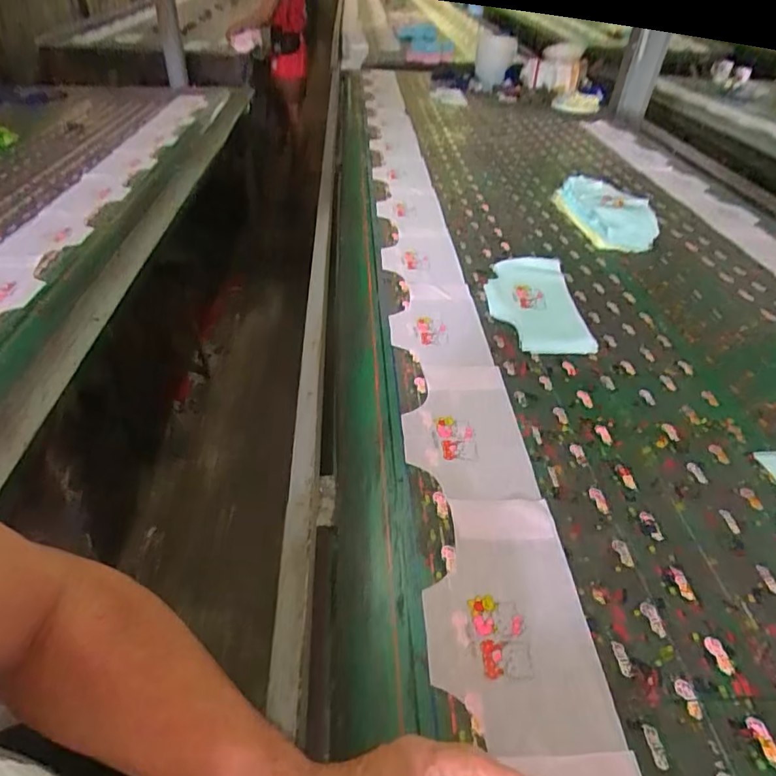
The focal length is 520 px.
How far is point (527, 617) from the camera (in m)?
0.543
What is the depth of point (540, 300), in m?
1.001
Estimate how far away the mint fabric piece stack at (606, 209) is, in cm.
134.6
